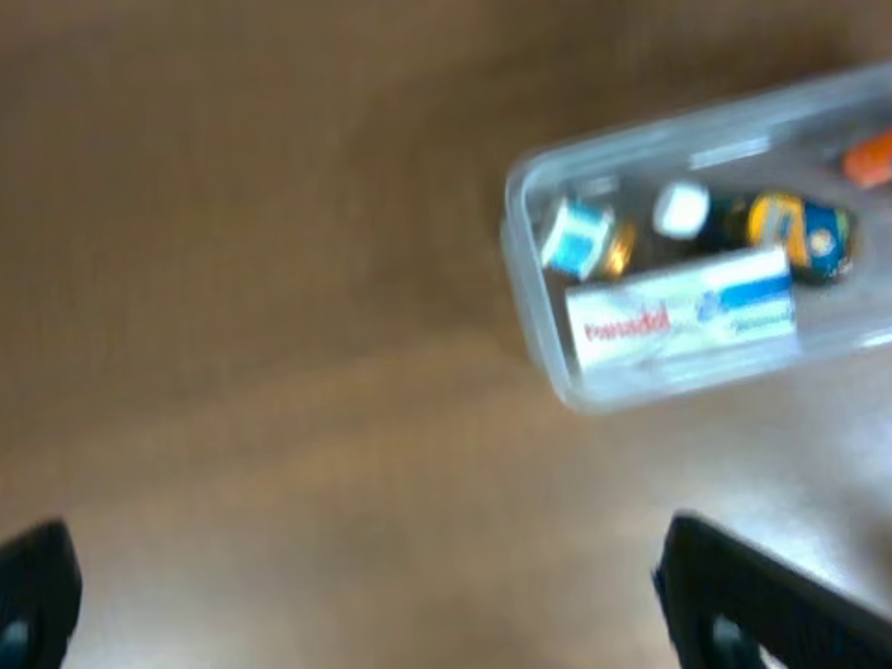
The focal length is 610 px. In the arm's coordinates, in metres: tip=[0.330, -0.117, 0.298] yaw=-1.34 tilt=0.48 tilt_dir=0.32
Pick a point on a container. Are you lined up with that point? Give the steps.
Container: pixel (764, 142)
Spot straight below the gripper: (395, 396)
Gap right in the picture ≈ 0.243 m
Gap up in the picture ≈ 0.172 m
Picture right, in the arm's axes = (cos(yaw), sin(yaw)) = (cos(-1.34), sin(-1.34)) = (0.229, -0.973)
Picture up, in the arm's axes = (-sin(yaw), cos(yaw)) = (0.973, 0.229)
Move = gap right · picture right + gap up · picture up = 0.243 · (0.229, -0.973) + 0.172 · (0.973, 0.229) = (0.223, -0.197) m
Goal = tip + move = (0.330, -0.117) + (0.223, -0.197) = (0.553, -0.314) m
Distance to move = √(0.223² + (-0.197)²) = 0.298 m
Lined up (within 0.02 m)? 0.298 ≥ 0.02, so no
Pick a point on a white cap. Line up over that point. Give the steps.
White cap: pixel (681, 205)
Spot straight below the gripper: (395, 396)
Gap right in the picture ≈ 0.173 m
Gap up in the picture ≈ 0.122 m
Picture right, in the arm's axes = (cos(yaw), sin(yaw)) = (cos(-1.34), sin(-1.34)) = (0.229, -0.973)
Picture up, in the arm's axes = (-sin(yaw), cos(yaw)) = (0.973, 0.229)
Move = gap right · picture right + gap up · picture up = 0.173 · (0.229, -0.973) + 0.122 · (0.973, 0.229) = (0.158, -0.140) m
Goal = tip + move = (0.330, -0.117) + (0.158, -0.140) = (0.488, -0.257) m
Distance to move = √(0.158² + (-0.140)²) = 0.211 m
Already lined up (within 0.02 m)? 0.211 ≥ 0.02, so no
